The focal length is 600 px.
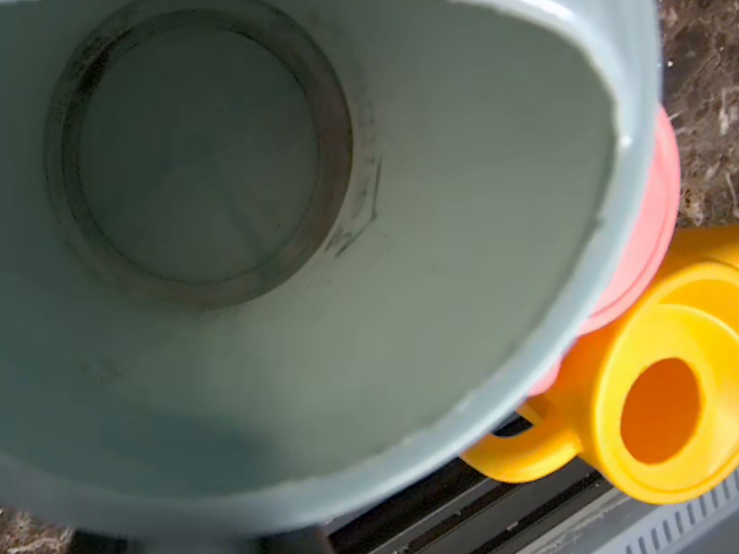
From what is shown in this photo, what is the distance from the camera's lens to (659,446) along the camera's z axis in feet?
0.988

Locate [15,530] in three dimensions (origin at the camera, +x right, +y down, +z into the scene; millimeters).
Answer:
(-173, 119, 285)

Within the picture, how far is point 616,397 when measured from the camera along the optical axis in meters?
0.274

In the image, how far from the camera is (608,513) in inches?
19.09

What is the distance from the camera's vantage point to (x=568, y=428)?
0.285 meters

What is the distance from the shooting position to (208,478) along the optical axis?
7.5 centimetres

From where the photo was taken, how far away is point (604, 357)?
0.872ft

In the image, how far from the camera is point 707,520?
21.09 inches

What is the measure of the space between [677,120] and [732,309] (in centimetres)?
18.4

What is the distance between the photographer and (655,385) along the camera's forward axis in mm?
298

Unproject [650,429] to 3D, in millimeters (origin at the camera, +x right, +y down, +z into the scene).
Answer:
(108, 54, 302)

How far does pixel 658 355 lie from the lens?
0.281 m

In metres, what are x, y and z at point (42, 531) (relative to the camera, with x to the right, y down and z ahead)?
(-0.162, 0.120, 0.292)
